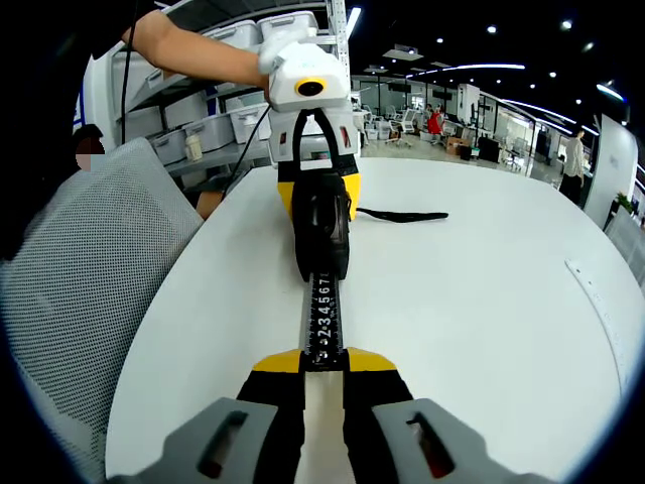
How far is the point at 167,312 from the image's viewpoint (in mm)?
167

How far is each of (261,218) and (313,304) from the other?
7.52 inches

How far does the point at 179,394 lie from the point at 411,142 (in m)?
5.058

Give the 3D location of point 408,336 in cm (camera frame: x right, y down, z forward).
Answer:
(6.2, 6.6, 14.4)

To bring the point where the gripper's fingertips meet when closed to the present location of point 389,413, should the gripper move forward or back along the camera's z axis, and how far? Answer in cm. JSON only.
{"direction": "back", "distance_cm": 7.6}

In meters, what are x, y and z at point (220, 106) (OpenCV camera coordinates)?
(-1.351, -1.816, 2.004)

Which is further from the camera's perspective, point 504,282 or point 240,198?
point 240,198

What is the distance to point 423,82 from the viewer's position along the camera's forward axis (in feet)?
13.166

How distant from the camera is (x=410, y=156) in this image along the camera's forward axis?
3244 millimetres

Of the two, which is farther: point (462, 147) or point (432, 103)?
point (432, 103)

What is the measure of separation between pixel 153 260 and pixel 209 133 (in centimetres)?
122.5

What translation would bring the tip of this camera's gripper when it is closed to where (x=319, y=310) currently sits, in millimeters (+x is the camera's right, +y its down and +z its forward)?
(-9, -19, 20)

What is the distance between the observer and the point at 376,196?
333 mm

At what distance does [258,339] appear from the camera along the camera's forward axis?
150 mm

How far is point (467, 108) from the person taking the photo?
3.711 m

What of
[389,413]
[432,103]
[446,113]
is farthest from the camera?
[432,103]

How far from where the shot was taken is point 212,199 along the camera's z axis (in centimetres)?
90.7

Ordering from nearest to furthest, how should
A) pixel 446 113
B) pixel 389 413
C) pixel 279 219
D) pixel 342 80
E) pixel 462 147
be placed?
pixel 389 413 < pixel 342 80 < pixel 279 219 < pixel 462 147 < pixel 446 113

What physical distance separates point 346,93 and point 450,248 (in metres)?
0.202

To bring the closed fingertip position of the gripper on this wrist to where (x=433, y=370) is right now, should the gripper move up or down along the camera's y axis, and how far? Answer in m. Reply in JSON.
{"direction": "down", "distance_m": 0.024}

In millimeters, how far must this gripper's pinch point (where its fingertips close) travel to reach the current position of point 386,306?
65

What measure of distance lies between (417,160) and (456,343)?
0.516m

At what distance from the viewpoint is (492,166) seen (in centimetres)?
312.3

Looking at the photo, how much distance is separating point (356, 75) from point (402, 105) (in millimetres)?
1511

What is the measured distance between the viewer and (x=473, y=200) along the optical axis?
12.70 inches

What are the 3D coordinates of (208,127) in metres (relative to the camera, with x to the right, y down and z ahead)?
(-0.741, -0.762, 1.021)

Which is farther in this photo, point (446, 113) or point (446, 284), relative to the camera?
point (446, 113)
